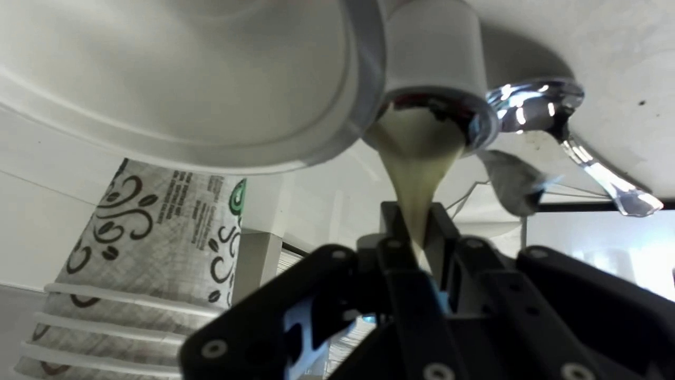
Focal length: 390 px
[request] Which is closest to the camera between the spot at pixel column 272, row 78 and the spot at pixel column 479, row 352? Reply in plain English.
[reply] the spot at pixel column 479, row 352
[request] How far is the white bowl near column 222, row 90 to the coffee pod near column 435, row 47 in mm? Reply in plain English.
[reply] Approximately 89 millimeters.
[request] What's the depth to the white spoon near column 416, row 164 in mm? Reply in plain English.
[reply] About 147 millimeters.
